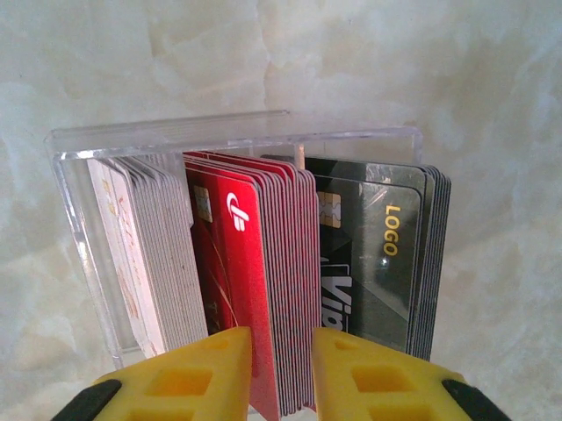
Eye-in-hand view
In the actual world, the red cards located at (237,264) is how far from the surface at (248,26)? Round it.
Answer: Estimated: 9 cm.
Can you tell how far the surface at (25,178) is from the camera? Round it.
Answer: It's roughly 13 cm from the lens.
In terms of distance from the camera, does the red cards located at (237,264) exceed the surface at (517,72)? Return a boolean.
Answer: false
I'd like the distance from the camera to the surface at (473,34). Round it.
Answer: Around 15 cm.
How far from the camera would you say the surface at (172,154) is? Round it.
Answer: 9 cm or so.
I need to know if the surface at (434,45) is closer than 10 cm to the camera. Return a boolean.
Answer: false
